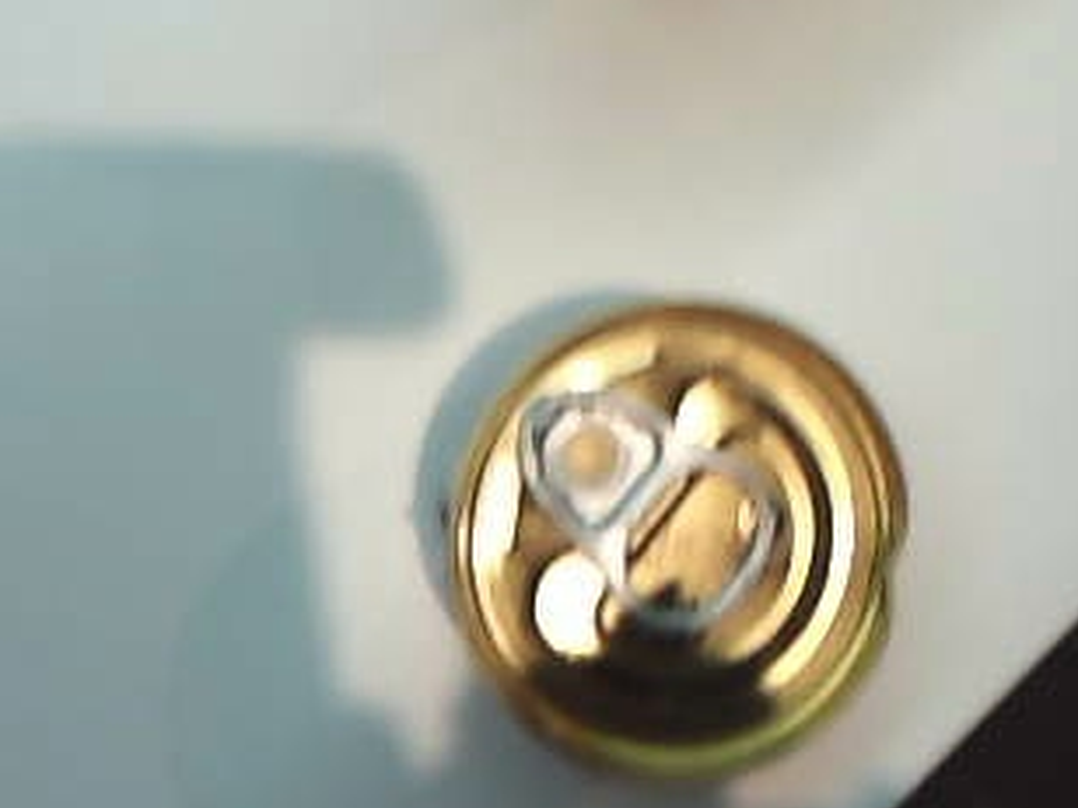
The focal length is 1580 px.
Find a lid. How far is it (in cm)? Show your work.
Pixel: (677, 491)
Endpoints: (677, 309), (677, 774)
Size in pixels = 774 − 309 = 465 px
Physical size ≈ 5.3 cm
Distance = focal length × physical size ÷ size in pixels = 1580 × 5.3 ÷ 465 = 18.0 cm
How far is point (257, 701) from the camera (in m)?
0.20
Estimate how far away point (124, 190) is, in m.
0.21
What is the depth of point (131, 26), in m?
0.21
